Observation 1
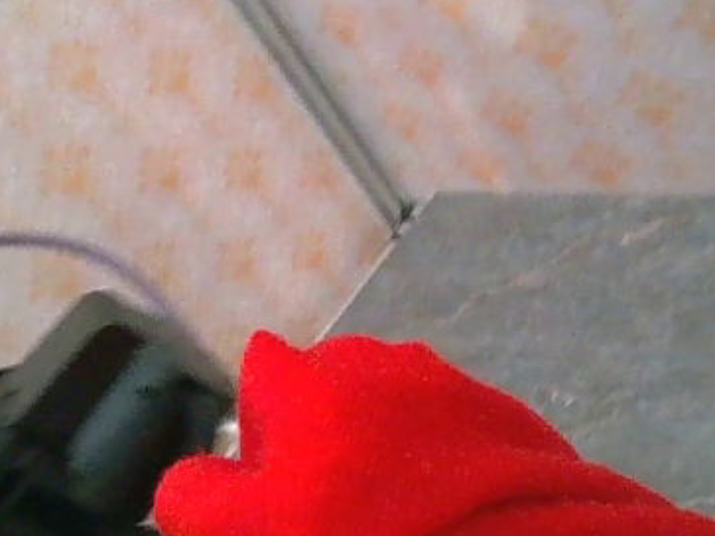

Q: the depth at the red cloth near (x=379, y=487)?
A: 0.067 meters
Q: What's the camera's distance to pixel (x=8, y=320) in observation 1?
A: 0.668 meters
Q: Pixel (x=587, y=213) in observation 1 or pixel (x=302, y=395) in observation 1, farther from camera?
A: pixel (x=587, y=213) in observation 1
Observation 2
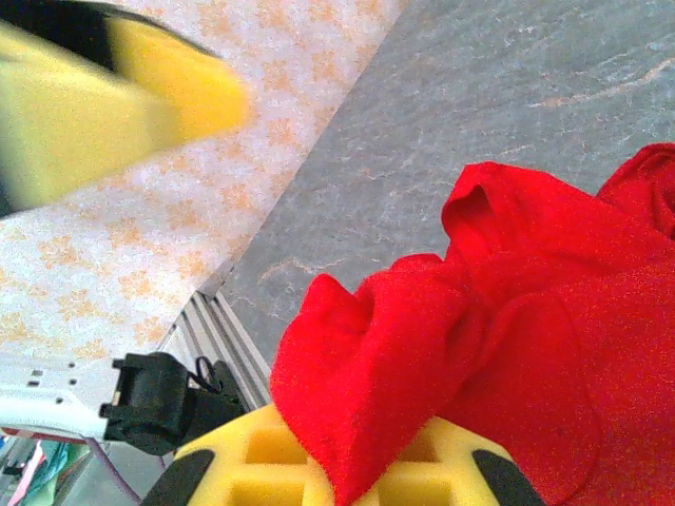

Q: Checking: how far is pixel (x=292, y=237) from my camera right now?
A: 0.597 meters
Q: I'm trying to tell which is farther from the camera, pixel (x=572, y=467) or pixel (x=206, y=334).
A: pixel (x=206, y=334)
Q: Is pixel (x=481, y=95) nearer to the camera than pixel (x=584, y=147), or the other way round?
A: pixel (x=584, y=147)
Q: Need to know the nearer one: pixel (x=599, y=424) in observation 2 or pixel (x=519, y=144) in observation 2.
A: pixel (x=599, y=424) in observation 2
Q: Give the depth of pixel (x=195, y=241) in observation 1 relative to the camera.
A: 0.778 meters
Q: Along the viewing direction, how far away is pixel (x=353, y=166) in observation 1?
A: 0.883 meters
